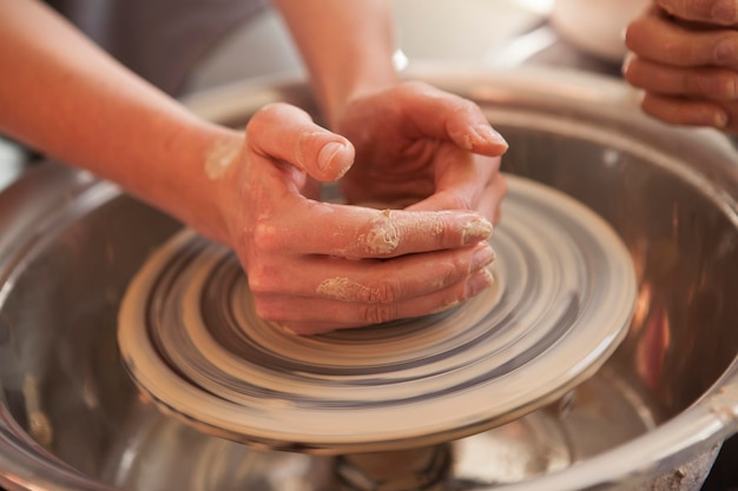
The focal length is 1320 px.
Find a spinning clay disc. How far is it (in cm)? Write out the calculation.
Pixel: (383, 360)
Edges: (132, 375), (631, 307)
Apparent size = sqrt((631 - 132)^2 + (375 - 307)^2) = 504 px
Actual size: about 29.0 cm
Depth = focal length * actual size / apparent size = 1320 * 29.0 / 504 = 76.0 cm
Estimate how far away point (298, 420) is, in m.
0.71
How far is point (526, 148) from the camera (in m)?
1.00
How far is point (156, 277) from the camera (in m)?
0.86
